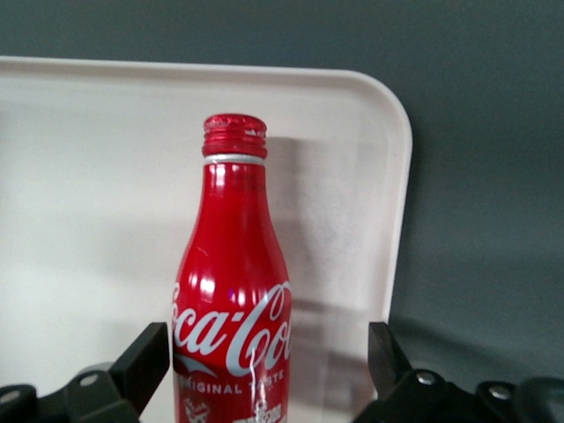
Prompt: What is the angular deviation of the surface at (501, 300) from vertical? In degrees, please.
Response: 90

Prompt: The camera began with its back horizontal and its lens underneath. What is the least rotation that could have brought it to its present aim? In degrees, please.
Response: 12

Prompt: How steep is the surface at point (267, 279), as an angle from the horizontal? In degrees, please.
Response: 52

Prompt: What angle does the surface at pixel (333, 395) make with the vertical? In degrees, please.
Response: 88

